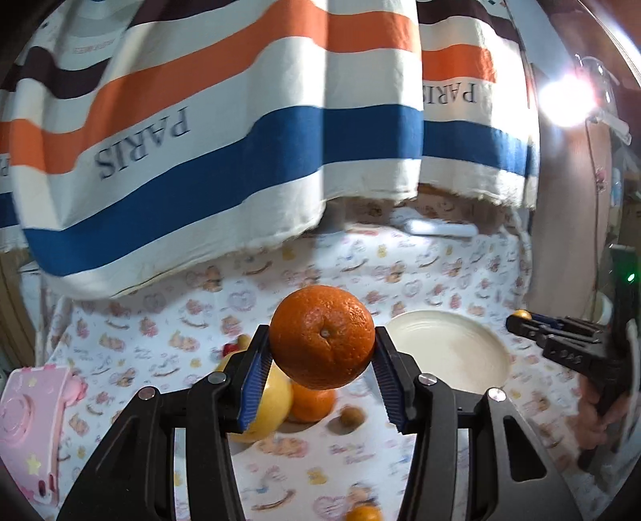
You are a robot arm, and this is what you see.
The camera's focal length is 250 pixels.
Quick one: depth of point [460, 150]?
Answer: ~29.8 cm.
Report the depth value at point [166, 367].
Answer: ~26.7 cm.
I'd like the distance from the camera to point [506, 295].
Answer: ~45.1 cm.
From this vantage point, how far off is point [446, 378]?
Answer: ~25.9 cm.
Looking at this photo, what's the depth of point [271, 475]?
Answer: ~15.6 cm.
